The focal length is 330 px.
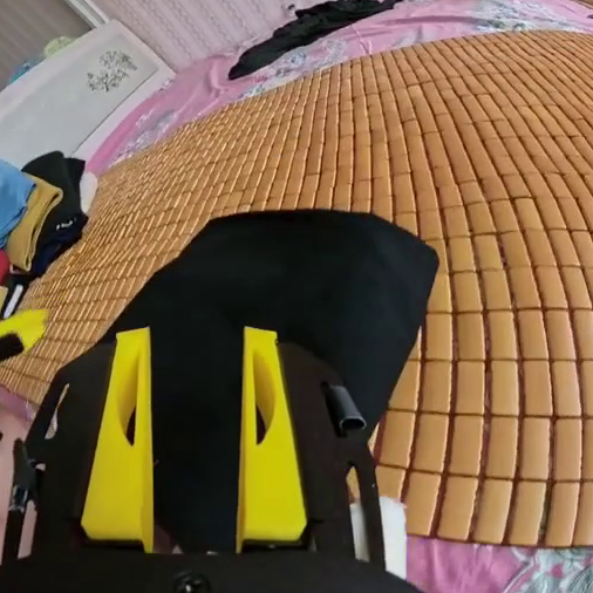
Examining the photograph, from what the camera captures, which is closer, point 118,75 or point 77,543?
point 77,543

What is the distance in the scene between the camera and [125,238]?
656 millimetres

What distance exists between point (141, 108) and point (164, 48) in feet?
1.892

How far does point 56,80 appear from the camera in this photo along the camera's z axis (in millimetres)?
1135

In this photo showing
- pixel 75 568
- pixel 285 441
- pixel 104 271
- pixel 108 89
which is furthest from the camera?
pixel 108 89

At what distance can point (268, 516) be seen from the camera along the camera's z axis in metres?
0.058

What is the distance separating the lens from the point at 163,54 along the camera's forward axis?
1672 mm

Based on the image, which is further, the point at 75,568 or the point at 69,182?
the point at 69,182

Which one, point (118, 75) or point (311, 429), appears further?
point (118, 75)

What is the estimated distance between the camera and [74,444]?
59 millimetres

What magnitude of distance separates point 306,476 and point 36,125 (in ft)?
5.646

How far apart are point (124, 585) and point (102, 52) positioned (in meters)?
2.166

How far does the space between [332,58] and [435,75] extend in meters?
0.397

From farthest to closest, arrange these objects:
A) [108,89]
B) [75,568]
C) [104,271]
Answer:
[108,89]
[104,271]
[75,568]

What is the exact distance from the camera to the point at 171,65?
5.680 ft

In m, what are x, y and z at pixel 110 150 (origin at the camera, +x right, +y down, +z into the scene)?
(-0.789, -0.689, 1.250)

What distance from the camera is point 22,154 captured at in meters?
1.016

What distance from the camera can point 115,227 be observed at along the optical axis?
713 mm

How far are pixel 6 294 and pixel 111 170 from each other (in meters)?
0.625

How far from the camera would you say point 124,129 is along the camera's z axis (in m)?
1.364

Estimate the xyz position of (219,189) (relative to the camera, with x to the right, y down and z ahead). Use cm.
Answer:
(-13.4, -20.1, 58.9)

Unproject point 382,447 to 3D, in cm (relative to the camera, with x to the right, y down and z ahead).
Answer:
(7.4, 11.5, 24.7)

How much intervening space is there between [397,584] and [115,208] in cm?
95.6
